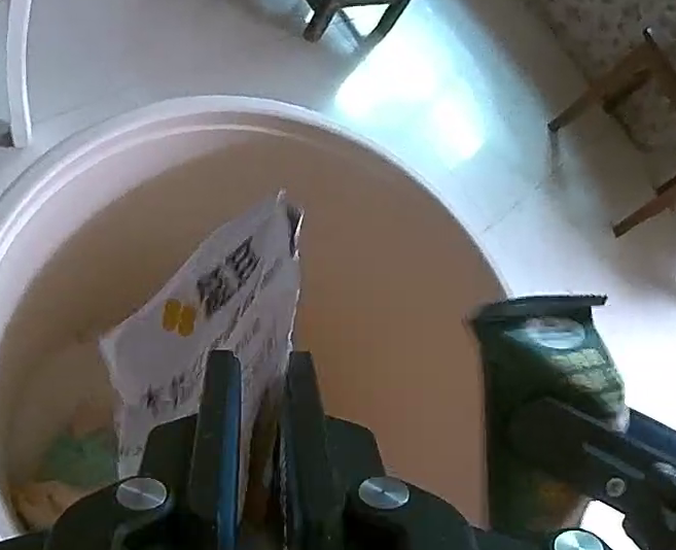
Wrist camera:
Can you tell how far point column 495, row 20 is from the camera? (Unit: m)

about 1.79 metres

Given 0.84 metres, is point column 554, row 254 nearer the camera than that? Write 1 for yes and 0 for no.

0

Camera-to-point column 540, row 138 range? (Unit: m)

about 1.64 metres

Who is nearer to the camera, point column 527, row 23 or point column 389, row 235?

point column 389, row 235

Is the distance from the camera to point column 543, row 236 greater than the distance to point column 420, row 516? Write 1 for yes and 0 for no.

1

